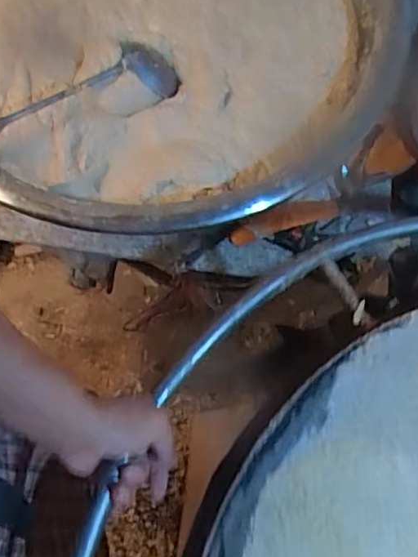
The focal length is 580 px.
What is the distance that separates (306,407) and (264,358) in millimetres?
755

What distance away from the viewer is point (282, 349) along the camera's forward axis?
1.22 m

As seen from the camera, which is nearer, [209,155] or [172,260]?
[209,155]

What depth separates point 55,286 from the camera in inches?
55.07

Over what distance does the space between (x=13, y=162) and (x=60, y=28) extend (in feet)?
0.64

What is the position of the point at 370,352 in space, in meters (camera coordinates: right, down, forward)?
(0.136, 0.061, 0.510)

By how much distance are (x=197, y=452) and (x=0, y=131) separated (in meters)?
0.91

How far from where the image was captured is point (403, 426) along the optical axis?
1.624 feet

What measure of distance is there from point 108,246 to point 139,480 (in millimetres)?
320

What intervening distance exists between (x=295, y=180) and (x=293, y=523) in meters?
0.31

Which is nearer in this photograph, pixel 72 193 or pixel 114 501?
pixel 114 501

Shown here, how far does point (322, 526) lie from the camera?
0.47m

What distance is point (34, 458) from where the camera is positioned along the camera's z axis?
0.66m

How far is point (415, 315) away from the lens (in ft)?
1.72

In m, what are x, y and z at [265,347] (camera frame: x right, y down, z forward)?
(0.115, 0.139, 1.226)

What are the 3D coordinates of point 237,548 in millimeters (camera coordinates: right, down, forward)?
(21, 199, 458)

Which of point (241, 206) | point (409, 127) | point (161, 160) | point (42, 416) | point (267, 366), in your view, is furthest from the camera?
point (267, 366)

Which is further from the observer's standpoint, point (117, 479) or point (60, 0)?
point (60, 0)

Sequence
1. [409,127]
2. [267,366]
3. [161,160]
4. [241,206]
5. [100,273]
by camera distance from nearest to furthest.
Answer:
1. [241,206]
2. [161,160]
3. [409,127]
4. [100,273]
5. [267,366]

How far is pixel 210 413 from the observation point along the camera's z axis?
51.95 inches

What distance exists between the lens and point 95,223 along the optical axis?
564 mm

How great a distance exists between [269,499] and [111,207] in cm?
29.6

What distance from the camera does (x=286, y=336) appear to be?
1201 mm
